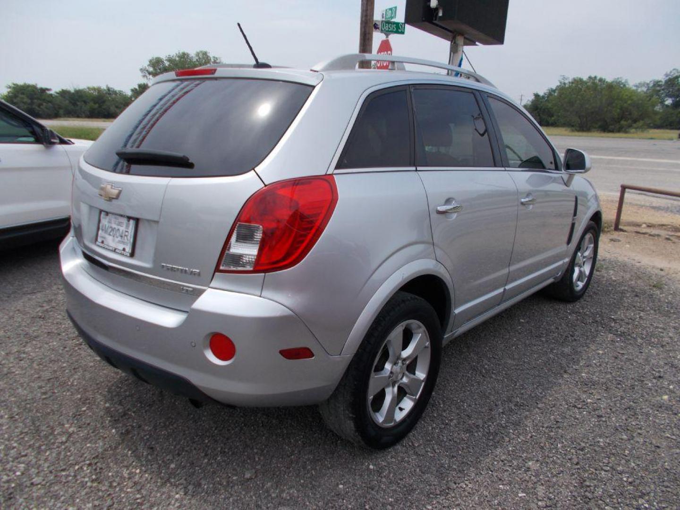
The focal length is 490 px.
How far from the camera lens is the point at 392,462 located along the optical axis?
227 cm

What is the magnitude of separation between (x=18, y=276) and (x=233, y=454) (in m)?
3.31

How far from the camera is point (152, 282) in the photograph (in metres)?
1.96

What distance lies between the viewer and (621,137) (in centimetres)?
4091

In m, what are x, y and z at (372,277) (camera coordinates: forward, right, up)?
(2.00, 0.13, -0.09)

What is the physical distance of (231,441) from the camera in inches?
92.1

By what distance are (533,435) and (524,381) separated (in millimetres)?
561

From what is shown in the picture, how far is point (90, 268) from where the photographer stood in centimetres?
228

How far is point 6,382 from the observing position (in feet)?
8.96

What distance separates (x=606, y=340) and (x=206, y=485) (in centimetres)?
305

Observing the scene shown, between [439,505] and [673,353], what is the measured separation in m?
2.51

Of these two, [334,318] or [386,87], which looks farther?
[386,87]

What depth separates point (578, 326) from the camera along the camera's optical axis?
3.91m

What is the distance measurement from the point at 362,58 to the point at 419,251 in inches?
41.8

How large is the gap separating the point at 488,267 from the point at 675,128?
8152cm

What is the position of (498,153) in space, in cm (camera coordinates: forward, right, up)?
(304, 99, 63)

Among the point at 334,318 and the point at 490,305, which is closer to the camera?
the point at 334,318

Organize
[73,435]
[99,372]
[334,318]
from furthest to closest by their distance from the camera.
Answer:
[99,372] > [73,435] > [334,318]

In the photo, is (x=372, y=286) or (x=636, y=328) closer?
(x=372, y=286)

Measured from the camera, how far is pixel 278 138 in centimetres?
189

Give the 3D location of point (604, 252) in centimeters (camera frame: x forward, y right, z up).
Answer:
(619, 335, 3)

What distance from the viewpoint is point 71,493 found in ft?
6.48

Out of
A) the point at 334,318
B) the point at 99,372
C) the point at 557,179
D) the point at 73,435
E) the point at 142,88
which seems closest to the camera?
the point at 334,318
